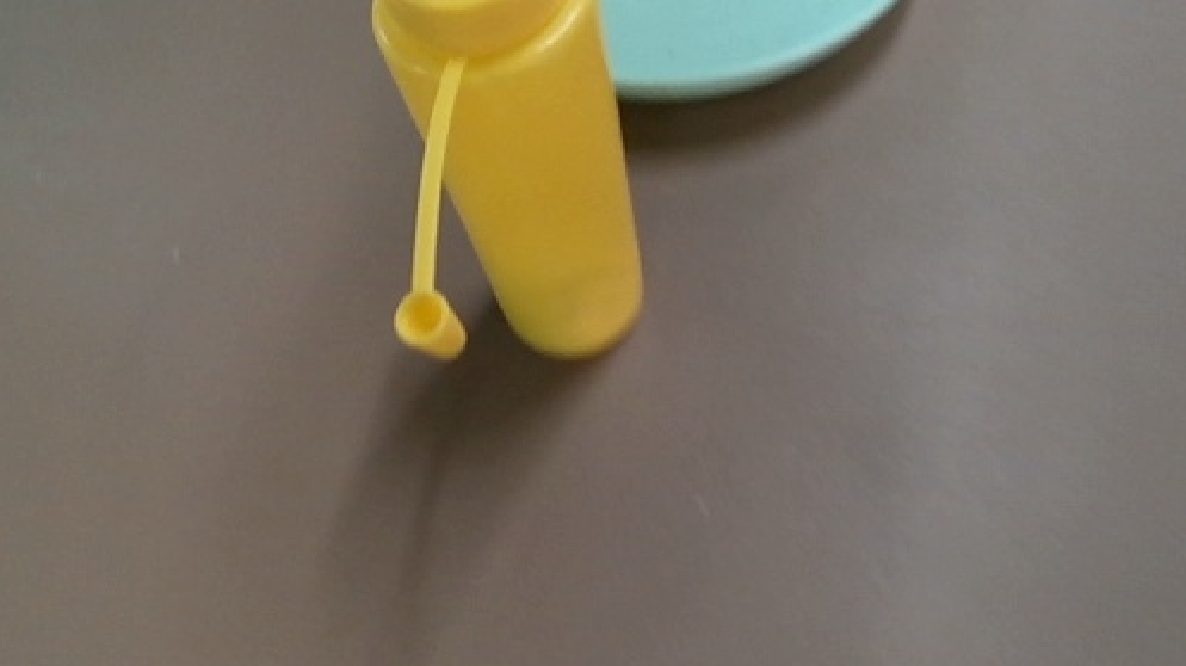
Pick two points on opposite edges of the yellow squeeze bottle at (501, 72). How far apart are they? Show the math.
True size ≈ 4.5 cm
Endpoints: (393, 81), (608, 65)
Size in pixels = √((608 − 393)² + (81 − 65)²) = 216 px
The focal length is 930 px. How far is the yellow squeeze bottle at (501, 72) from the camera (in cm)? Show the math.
Distance = focal length × true size ÷ size in pixels = 930 × 4.5 ÷ 216 = 19.4 cm
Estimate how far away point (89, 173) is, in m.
0.37
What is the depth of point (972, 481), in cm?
26.3
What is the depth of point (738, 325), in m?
0.30
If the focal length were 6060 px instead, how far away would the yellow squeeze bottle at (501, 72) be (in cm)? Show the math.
Distance = focal length × true size ÷ size in pixels = 6060 × 4.5 ÷ 216 = 126.2 cm
